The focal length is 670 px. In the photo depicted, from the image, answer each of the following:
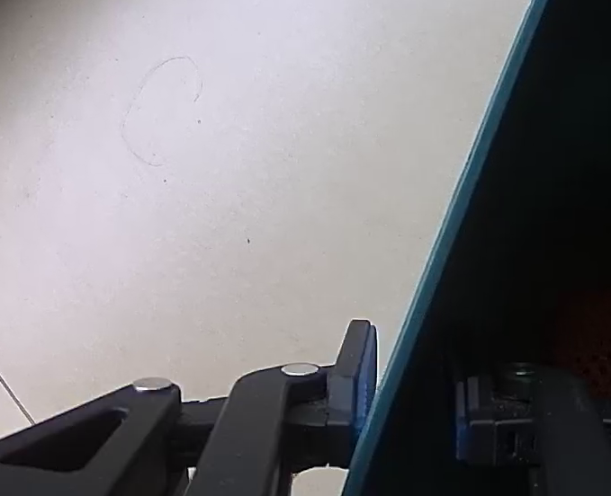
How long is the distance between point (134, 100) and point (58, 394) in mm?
207

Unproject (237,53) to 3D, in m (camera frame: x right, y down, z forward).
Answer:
(-0.048, -0.129, 0.444)

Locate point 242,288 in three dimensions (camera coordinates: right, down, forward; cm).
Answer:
(-3.9, 2.5, 41.9)

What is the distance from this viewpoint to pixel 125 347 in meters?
0.43

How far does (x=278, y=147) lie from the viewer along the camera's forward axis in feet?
1.40

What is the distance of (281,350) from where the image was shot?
1.342 ft

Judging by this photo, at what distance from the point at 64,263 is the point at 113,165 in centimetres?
7.5

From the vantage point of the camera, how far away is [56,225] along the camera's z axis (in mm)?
454

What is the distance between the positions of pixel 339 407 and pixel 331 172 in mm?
319

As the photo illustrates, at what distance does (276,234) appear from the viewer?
0.42m

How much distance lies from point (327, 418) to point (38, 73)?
1.482ft

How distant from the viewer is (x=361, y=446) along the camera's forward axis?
0.349 feet

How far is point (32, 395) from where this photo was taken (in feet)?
1.44

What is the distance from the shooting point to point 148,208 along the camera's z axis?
44.0cm

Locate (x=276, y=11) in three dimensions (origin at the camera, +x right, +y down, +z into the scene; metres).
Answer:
(-0.022, -0.159, 0.443)

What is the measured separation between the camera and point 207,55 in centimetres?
44.9

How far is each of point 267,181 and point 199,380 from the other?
0.433 feet

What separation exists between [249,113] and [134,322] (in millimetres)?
154
